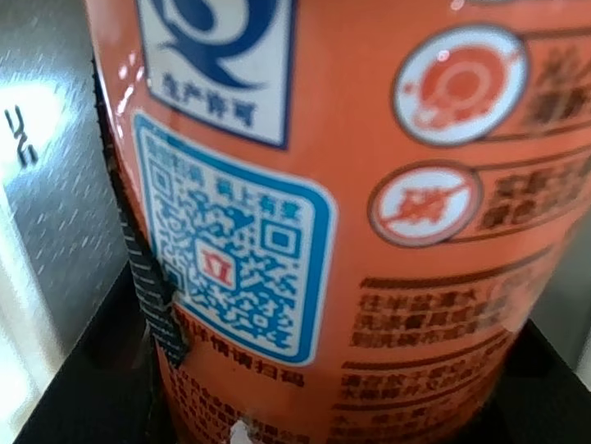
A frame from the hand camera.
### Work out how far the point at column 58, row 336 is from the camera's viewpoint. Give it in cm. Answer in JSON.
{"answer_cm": 48.4}

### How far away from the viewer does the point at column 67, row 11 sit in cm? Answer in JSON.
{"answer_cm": 40.0}

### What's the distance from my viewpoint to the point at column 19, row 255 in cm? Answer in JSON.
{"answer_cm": 42.9}

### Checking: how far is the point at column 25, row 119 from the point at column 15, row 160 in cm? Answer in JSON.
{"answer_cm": 3.3}

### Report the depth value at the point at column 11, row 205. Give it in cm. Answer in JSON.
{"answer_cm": 41.0}

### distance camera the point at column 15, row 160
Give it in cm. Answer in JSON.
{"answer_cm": 40.1}

